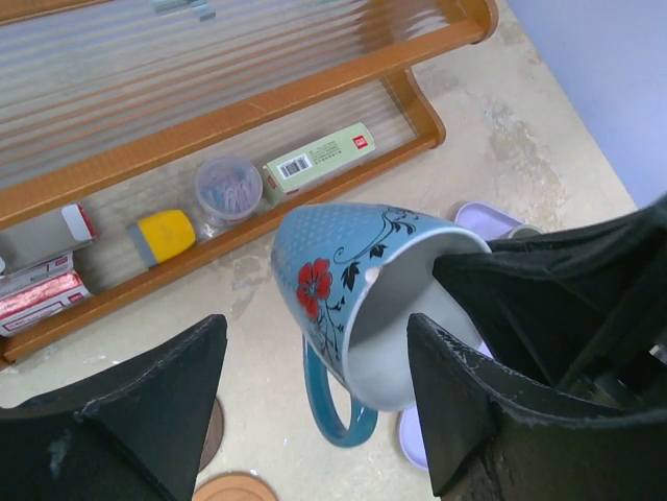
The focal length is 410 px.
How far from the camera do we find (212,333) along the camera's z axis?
12.7 centimetres

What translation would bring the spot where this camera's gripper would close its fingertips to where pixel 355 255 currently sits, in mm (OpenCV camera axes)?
(15, -24, 3)

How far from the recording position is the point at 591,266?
10.7cm

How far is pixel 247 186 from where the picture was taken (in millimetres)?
388

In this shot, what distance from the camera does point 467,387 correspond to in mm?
81

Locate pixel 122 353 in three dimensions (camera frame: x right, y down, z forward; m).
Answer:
(-0.194, 0.089, 0.361)

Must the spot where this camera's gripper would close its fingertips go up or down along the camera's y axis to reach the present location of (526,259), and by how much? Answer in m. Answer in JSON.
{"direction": "up", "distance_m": 0.023}

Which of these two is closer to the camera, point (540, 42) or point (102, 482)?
point (102, 482)

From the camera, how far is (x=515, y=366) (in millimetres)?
165

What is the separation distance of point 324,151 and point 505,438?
36.3 cm

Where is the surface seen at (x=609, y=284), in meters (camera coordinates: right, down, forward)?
(0.074, 0.008, 0.110)

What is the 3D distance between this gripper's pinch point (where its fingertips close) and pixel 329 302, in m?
0.009

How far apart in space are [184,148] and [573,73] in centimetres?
60.6

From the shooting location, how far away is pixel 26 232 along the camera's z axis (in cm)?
35.2

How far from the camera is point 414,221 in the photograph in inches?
6.13

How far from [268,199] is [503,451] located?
38.4 centimetres

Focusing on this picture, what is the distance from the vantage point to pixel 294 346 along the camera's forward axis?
1.327 ft

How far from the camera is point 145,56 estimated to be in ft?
1.41

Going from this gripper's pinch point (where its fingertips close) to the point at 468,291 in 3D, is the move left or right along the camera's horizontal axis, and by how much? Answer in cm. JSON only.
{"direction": "right", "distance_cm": 6.6}

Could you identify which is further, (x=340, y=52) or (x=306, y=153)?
(x=340, y=52)

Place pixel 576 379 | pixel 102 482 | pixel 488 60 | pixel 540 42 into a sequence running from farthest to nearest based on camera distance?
pixel 540 42 → pixel 488 60 → pixel 576 379 → pixel 102 482

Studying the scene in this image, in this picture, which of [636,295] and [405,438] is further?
[405,438]

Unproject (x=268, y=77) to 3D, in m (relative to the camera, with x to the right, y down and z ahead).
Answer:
(-0.081, -0.203, 0.465)

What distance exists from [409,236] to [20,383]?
365 mm

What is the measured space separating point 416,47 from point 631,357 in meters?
0.30

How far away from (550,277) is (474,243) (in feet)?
0.16

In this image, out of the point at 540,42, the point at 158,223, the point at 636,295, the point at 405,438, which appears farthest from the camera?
the point at 540,42
